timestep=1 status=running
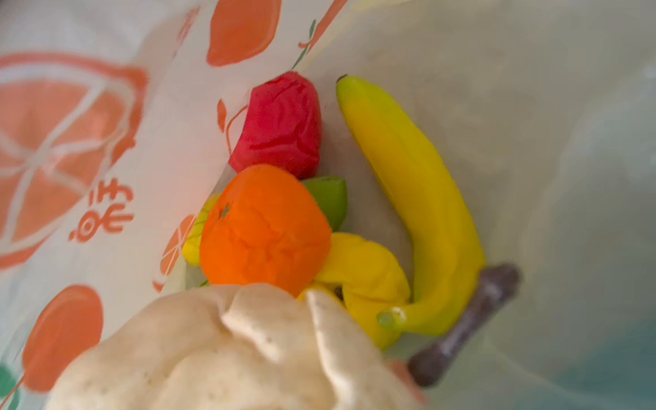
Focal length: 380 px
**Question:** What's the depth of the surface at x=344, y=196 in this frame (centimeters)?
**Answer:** approx. 24.5 cm

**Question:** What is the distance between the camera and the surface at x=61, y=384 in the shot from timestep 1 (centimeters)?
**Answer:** approx. 6.4 cm

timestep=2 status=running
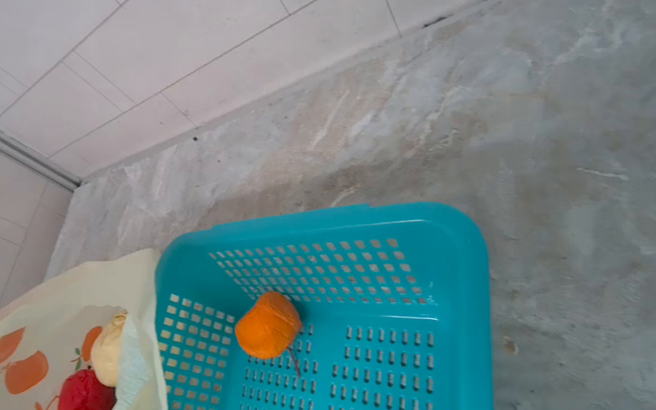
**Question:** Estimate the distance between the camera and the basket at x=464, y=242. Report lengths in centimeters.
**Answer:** approx. 22.3 cm

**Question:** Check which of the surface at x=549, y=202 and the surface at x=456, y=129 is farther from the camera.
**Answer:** the surface at x=456, y=129

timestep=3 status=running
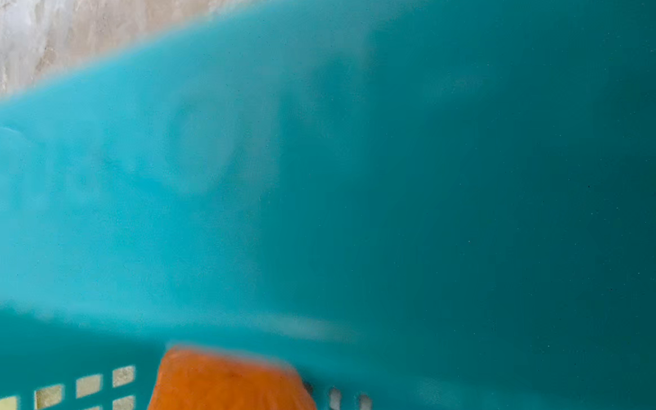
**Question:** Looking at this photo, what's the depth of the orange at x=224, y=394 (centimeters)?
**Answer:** approx. 8.0 cm

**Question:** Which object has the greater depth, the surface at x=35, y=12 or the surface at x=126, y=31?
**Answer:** the surface at x=35, y=12

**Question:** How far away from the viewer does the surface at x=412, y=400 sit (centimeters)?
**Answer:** approx. 11.1 cm

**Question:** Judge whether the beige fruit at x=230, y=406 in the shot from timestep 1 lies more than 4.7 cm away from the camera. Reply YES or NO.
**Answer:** YES

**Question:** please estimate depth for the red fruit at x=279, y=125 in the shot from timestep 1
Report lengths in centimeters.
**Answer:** approx. 23.1 cm

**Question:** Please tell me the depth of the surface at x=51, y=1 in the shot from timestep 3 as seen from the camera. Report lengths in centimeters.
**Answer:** approx. 17.6 cm

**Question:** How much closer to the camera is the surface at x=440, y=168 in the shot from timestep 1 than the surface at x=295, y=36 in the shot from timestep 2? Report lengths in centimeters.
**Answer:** 24.0 cm

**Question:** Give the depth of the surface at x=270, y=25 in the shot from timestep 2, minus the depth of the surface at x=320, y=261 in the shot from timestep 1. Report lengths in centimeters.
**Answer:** 26.6 cm

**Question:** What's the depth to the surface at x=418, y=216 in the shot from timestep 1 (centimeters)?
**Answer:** approx. 22.6 cm

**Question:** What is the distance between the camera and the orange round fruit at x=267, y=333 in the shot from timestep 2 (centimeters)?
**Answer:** approx. 31.4 cm

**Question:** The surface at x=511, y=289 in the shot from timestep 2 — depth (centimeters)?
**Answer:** approx. 30.7 cm

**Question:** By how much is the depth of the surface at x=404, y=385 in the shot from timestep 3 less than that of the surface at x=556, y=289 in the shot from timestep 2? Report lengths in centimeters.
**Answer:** 18.4 cm

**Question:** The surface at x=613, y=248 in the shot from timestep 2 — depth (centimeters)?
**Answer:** approx. 29.5 cm

